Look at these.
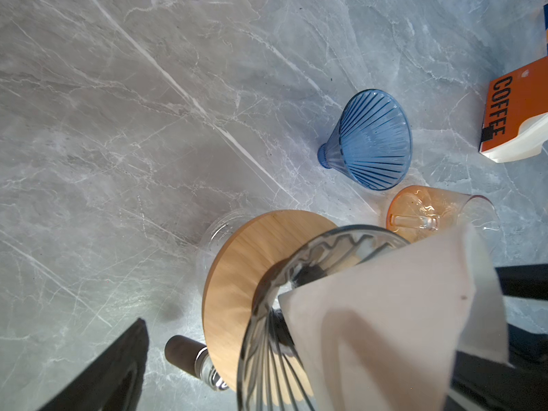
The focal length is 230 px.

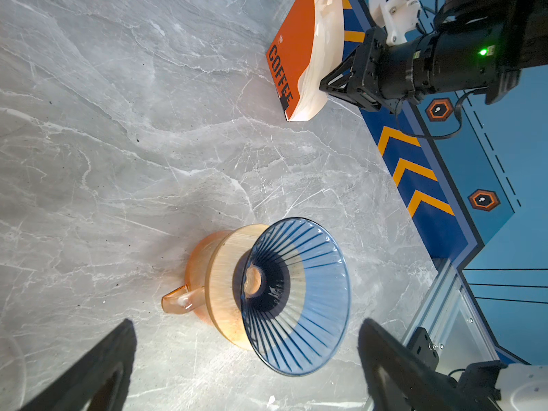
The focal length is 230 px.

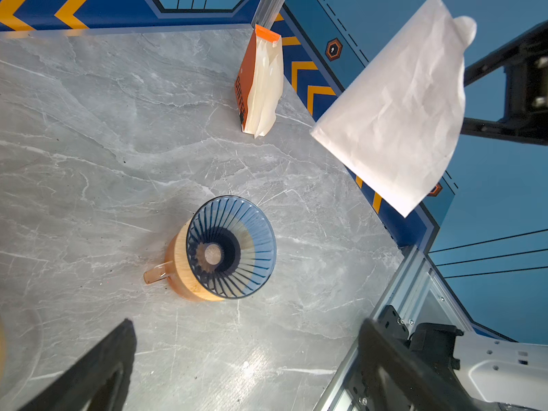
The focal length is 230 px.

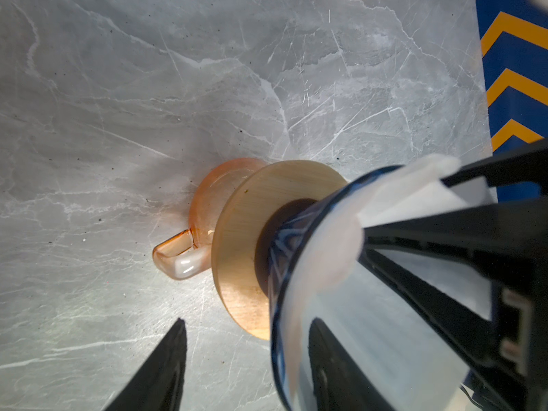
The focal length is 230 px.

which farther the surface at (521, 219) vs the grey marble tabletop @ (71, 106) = grey marble tabletop @ (71, 106)
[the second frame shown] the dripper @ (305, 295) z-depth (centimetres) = 20.7
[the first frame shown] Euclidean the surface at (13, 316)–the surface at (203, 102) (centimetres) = 25.9
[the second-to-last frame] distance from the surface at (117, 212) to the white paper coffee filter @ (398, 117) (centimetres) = 34.9
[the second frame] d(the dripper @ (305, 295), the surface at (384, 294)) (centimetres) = 31.6
